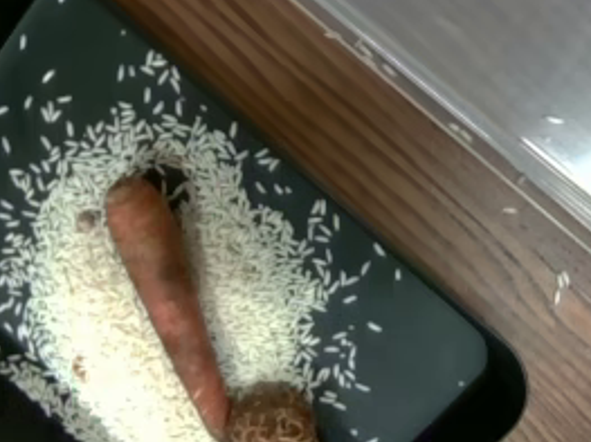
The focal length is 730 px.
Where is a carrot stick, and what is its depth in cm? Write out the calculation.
Pixel: (144, 232)
Endpoints: (121, 180), (228, 415)
Span in pixels = √((228 - 121)² + (415 - 180)²) = 258 px
Physical span ≈ 11.1 cm
Distance = focal length × physical span / span in pixels = 730 × 11.1 / 258 = 31.4 cm
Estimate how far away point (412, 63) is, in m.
0.289
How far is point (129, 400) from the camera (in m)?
0.335
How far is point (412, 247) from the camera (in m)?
0.307
